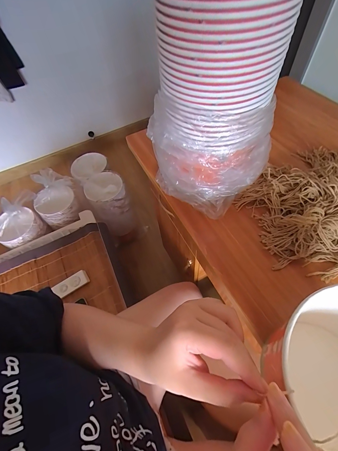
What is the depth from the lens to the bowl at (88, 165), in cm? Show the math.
Edges: (71, 173), (106, 157)
Physical span across the line of sight ≈ 18.5 cm
Span in pixels = √((106 − 71)² + (173 − 157)²) = 38 px
Focal length ≈ 220 px
Distance = focal length × physical span ÷ span in pixels = 220 × 18.5 ÷ 38 = 107.1 cm
